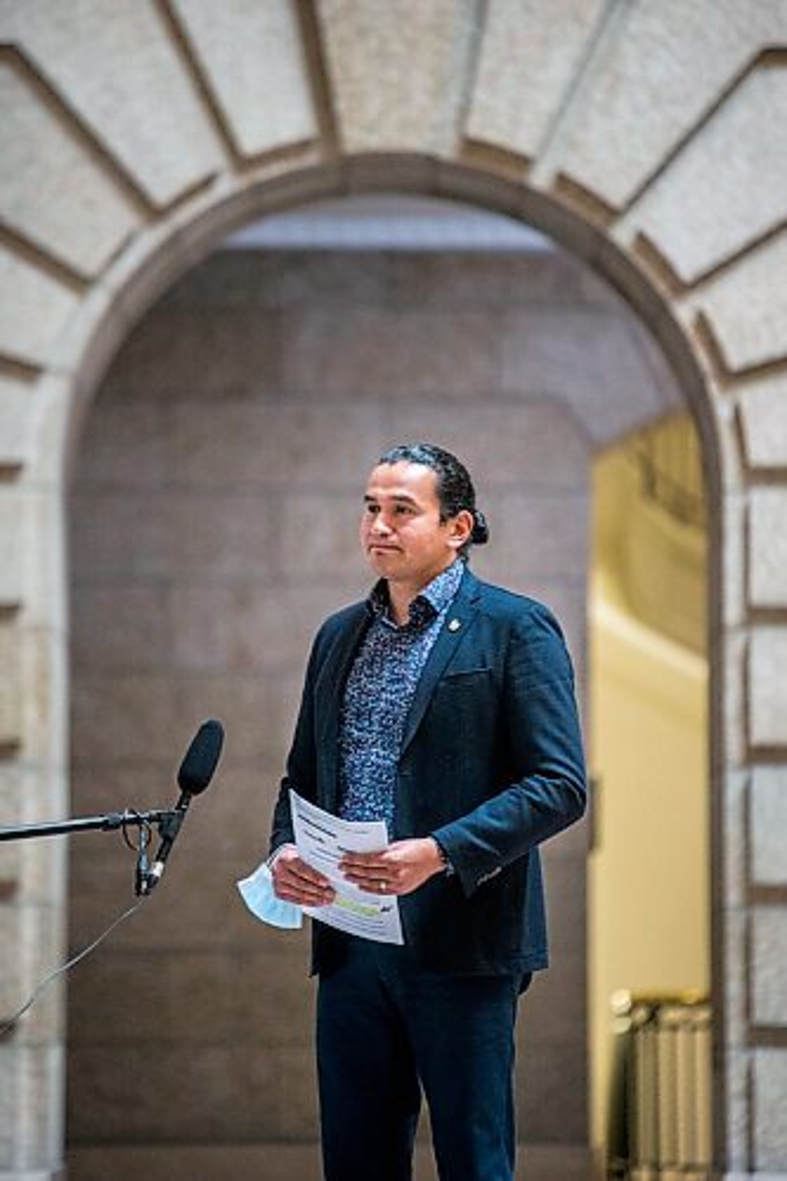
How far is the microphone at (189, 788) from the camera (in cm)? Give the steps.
Edges: (221, 724), (134, 892)
True size across the line of sight ≈ 31.4 cm
Size in the image = √((221 − 134)² + (892 − 724)²) = 189 px
Focal length ≈ 4000 px
Depth = focal length × true size ÷ size in the image = 4000 × 31.4 ÷ 189 = 664.6 cm
